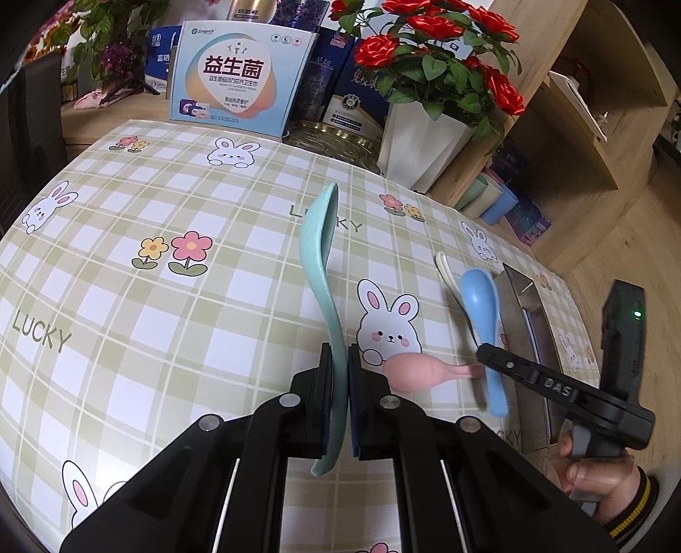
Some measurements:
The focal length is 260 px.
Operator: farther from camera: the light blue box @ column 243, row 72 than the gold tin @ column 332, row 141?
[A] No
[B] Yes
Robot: [A]
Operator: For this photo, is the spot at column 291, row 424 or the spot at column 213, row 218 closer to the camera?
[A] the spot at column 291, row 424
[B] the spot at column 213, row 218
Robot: [A]
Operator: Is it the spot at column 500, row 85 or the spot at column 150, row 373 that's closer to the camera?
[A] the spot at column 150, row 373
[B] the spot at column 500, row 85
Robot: [A]
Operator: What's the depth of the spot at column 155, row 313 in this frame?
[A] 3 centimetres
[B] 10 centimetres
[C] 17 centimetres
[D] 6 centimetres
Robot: [C]
